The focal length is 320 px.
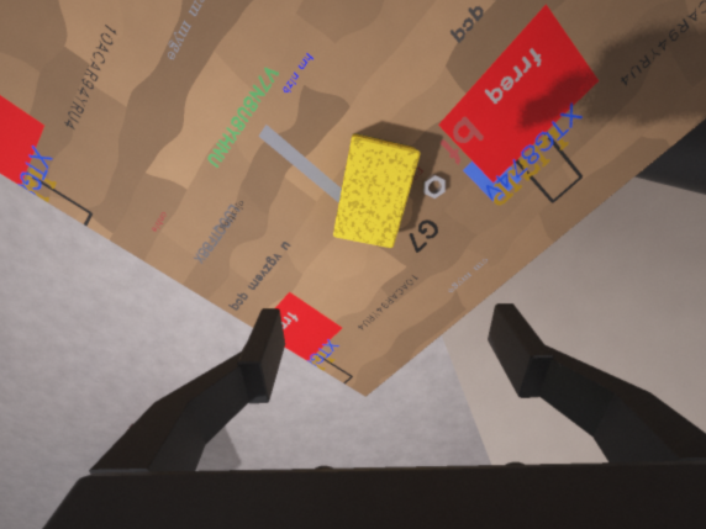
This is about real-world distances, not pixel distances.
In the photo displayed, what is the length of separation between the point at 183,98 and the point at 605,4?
0.36 meters

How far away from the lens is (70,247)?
1.13 meters

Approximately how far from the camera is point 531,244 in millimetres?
348

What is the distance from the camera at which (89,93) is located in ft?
0.94

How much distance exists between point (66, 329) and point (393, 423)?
1.44 m

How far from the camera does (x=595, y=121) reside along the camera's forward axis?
29.5 centimetres

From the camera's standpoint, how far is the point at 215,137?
0.991ft

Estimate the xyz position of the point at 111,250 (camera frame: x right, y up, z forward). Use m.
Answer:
(-0.837, 0.045, 1.134)

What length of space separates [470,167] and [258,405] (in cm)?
148.0

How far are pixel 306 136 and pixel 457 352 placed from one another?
0.70 metres

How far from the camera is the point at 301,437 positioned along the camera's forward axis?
1569 millimetres

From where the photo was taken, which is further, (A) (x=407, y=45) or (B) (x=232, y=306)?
(B) (x=232, y=306)

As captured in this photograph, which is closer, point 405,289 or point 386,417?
point 405,289

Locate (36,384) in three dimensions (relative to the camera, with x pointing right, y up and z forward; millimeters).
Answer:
(-1375, -523, 1410)

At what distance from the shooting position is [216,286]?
37.2 centimetres

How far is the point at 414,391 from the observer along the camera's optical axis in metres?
1.43
